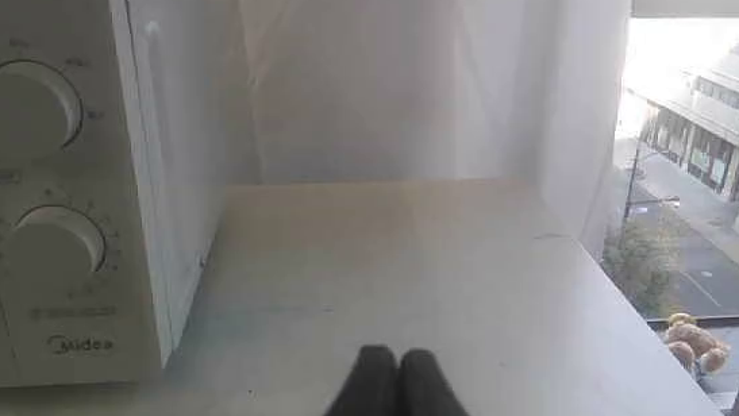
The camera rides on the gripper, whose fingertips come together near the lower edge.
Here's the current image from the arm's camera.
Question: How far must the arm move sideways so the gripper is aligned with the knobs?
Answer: left: 18.0 cm

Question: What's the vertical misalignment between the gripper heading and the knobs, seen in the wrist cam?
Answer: up: 0.9 cm

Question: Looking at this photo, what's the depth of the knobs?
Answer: about 32.9 cm

